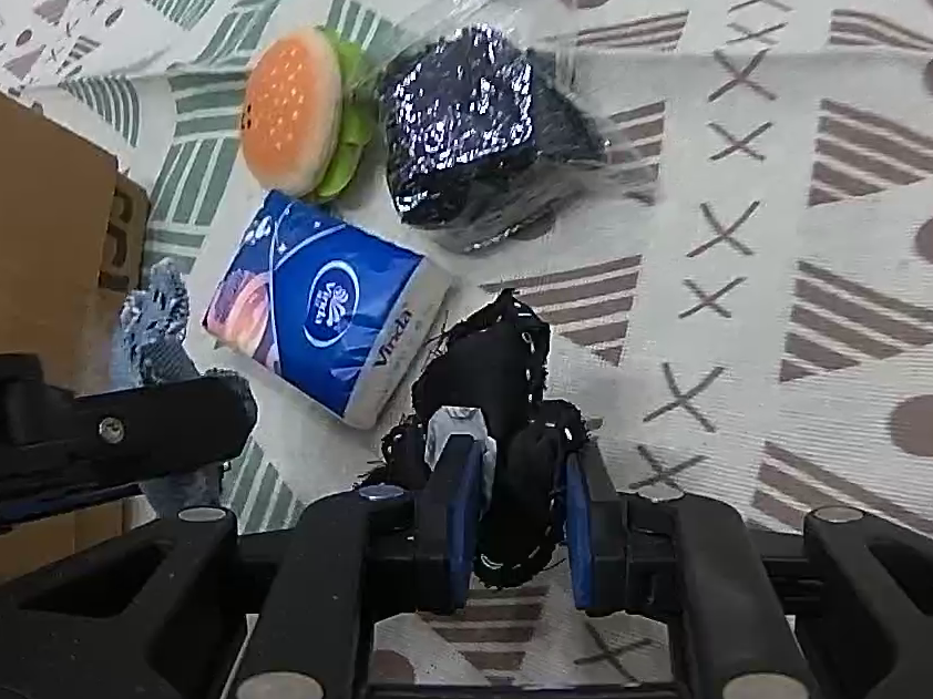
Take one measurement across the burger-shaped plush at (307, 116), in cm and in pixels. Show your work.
Physical size ≈ 5.6 cm
Edge pixels: (282, 191), (334, 36)
Size in pixels = √((334 − 282)² + (191 − 36)²) = 163 px
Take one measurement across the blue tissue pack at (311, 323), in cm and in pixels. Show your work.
Physical size ≈ 5.1 cm
Edge pixels: (279, 376), (367, 232)
Size in pixels = √((367 − 279)² + (376 − 232)²) = 169 px
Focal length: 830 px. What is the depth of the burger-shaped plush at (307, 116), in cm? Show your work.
Distance = focal length × physical size / size in pixels = 830 × 5.6 / 163 = 28.5 cm
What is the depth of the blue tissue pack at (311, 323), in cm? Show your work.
Distance = focal length × physical size / size in pixels = 830 × 5.1 / 169 = 25.0 cm
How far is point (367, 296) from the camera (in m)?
0.235
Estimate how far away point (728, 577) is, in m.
0.076
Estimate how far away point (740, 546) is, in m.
0.083
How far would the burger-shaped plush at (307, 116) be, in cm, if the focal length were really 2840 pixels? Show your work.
Distance = focal length × physical size / size in pixels = 2840 × 5.6 / 163 = 97.6 cm
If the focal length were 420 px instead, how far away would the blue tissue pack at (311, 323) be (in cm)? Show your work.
Distance = focal length × physical size / size in pixels = 420 × 5.1 / 169 = 12.7 cm
